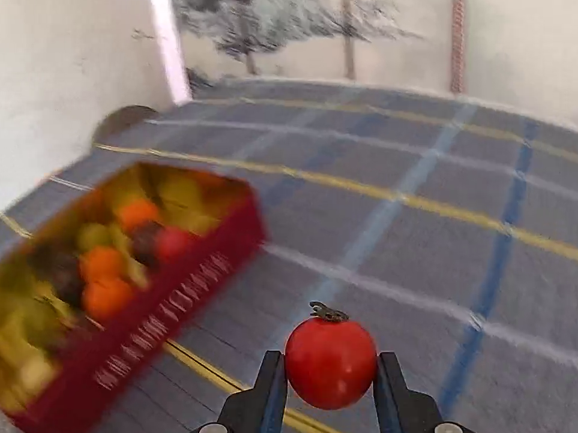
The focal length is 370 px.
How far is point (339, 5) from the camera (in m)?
1.036
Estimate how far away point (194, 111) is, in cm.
61.1
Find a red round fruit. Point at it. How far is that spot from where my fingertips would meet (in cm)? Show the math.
Where the fingertips would meet: pixel (333, 370), depth ≈ 12.9 cm
Red round fruit: pixel (330, 354), depth ≈ 10.9 cm
Ahead = object depth - fingertip depth = 10.9 - 12.9 = -2.0 cm
Right of the fingertips ≈ -0.1 cm
Down from the fingertips ≈ -1.1 cm
Total distance = √(ahead² + right² + down²) = √((-2.0)² + (-0.1)² + (-1.1)²) = 2.3 cm
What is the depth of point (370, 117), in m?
0.490
